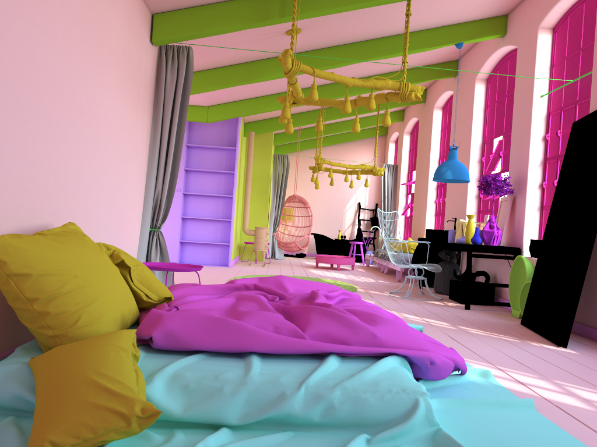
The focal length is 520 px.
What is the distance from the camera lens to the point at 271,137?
40.3ft

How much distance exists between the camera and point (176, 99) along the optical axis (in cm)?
550

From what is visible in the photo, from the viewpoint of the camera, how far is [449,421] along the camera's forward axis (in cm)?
249

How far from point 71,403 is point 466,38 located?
721 centimetres

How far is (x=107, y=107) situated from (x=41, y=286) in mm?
2208

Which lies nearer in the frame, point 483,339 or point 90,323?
point 90,323

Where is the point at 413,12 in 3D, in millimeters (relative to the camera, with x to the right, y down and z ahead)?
(1468, -2771, 6593)

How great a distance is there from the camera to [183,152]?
32.9 feet

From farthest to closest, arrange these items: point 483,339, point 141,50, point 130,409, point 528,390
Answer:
point 141,50
point 483,339
point 528,390
point 130,409

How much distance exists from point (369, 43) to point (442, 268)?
138 inches

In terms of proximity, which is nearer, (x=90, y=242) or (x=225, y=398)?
(x=225, y=398)

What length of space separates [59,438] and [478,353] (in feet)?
10.4

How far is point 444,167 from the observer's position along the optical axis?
7.31m

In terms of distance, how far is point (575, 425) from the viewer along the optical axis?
8.38ft

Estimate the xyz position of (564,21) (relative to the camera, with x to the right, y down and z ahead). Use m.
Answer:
(3.22, -2.52, 6.26)

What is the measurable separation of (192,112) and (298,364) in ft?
24.7

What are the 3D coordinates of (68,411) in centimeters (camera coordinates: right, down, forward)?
(-81, 65, 183)

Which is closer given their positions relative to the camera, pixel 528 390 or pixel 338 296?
pixel 528 390

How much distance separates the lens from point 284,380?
7.57 ft

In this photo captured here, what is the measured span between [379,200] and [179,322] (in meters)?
13.6

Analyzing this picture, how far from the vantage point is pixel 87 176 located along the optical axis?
380cm

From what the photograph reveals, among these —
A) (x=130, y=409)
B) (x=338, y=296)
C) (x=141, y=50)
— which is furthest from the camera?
(x=141, y=50)

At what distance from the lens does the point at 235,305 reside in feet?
10.3
